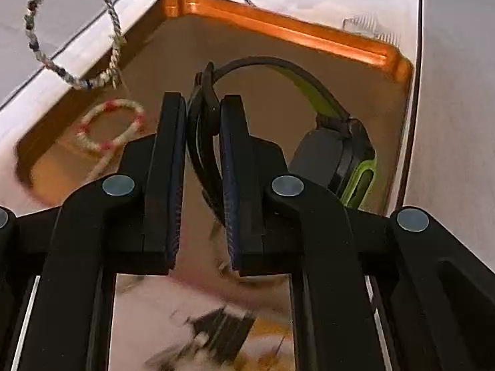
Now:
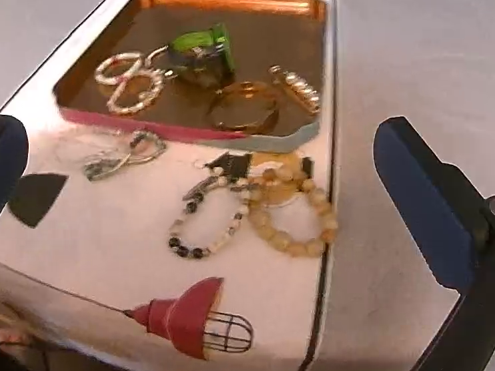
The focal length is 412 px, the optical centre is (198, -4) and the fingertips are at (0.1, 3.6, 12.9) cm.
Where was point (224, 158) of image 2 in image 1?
[215, 316]
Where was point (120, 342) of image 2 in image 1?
out of view
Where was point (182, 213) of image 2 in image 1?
out of view
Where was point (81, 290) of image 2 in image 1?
out of view
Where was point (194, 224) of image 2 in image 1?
out of view
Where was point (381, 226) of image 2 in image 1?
out of view
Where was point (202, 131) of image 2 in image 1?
[200, 262]
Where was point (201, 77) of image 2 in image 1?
[215, 165]
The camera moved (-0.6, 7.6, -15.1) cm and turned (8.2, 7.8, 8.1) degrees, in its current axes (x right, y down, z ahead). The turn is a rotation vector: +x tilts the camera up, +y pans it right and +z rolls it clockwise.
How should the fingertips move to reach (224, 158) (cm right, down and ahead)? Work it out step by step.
Same point in image 1: (215, 316)
Lens distortion: too large to triangulate
Depth ≈ 30.8 cm
Right of the camera ≈ 2.0 cm
Down from the camera ≈ 12.8 cm
From the fingertips = (right, down, depth) - fingertips = (2.0, 12.8, 30.8) - (0.1, 3.6, 12.9) = (1.9, 9.2, 17.9) cm
If I closed now, would that point be between the fingertips? no
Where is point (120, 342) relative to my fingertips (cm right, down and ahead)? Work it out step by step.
Same point in image 1: out of view, so can't triangulate
Depth ≈ 18.1 cm
Right of the camera ≈ -4.8 cm
Down from the camera ≈ 21.1 cm
From the fingertips = (right, down, depth) - fingertips = (-4.8, 21.1, 18.1) - (0.1, 3.6, 12.9) = (-4.9, 17.5, 5.2) cm
If I closed now, would that point be between the fingertips? no
